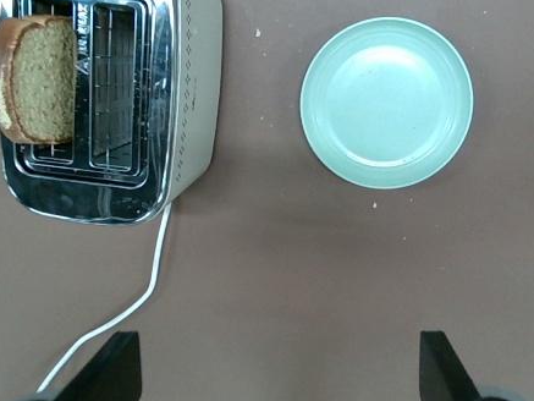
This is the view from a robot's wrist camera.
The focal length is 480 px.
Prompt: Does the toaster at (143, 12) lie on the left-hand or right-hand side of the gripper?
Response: Left.

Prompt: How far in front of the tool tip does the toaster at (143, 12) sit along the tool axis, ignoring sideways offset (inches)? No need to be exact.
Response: Approx. 9 inches.

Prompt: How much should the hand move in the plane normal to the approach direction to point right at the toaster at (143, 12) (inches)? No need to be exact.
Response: Left: 5 inches and up: 6 inches.

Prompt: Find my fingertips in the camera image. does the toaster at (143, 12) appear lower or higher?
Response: Higher.

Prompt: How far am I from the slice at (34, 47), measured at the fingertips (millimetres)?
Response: Approx. 330 millimetres.

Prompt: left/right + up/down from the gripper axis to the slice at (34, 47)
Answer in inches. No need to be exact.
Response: Left: 8 inches and up: 5 inches.

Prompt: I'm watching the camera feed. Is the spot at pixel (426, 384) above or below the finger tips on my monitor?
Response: Below.

